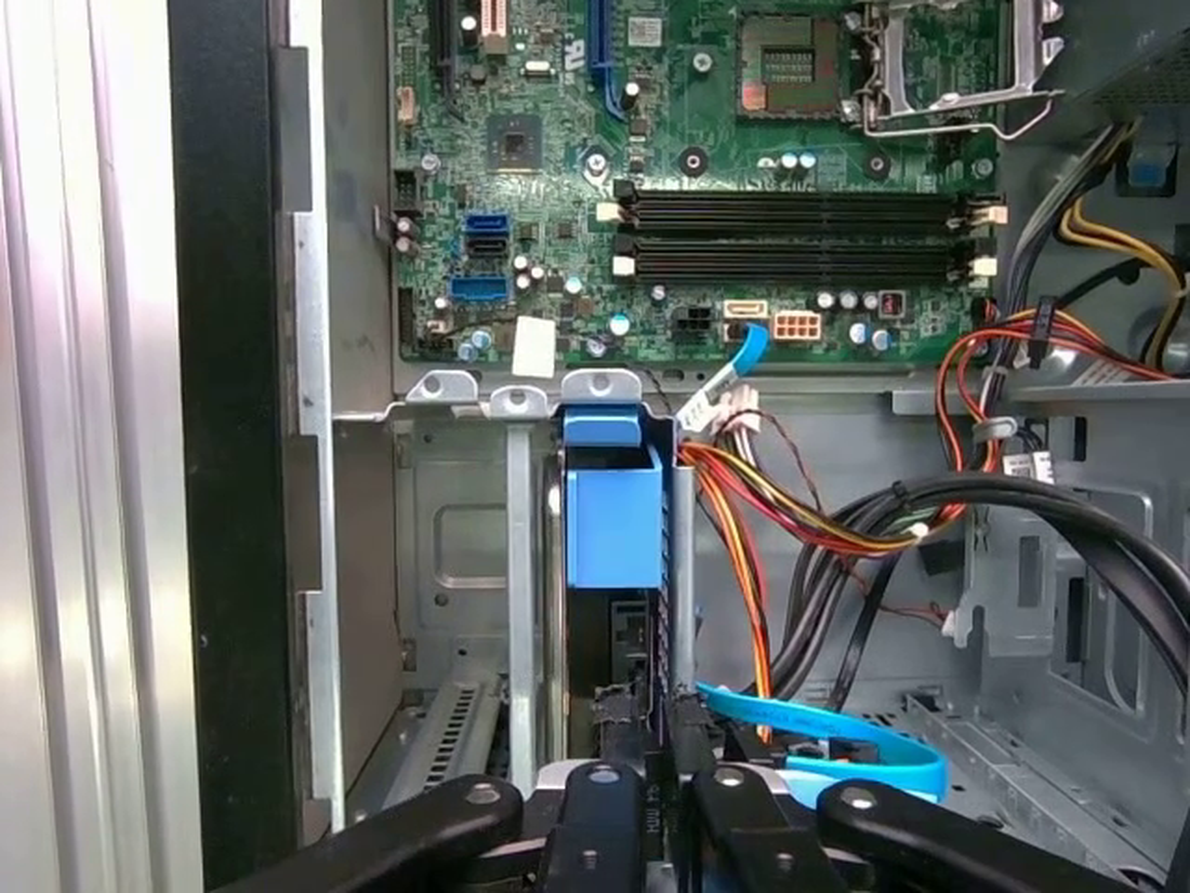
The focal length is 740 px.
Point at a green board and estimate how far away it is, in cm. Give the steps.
Pixel: (452, 157)
Opposite edges: (396, 183), (993, 183)
Apparent span = 993 − 396 = 597 px
Actual span ≈ 24.1 cm
Depth = focal length × actual span / apparent span = 740 × 24.1 / 597 = 29.9 cm
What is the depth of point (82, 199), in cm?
30.5
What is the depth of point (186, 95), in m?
0.137
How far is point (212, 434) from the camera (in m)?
0.141
